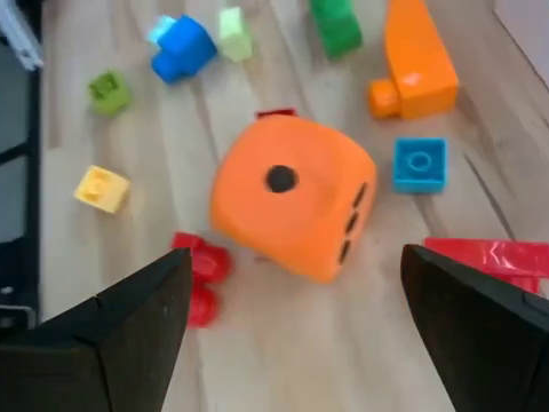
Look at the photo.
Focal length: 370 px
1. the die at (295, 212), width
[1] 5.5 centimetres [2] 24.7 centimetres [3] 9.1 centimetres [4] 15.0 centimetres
3
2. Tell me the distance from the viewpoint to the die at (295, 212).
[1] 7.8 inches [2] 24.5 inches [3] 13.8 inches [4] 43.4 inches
1
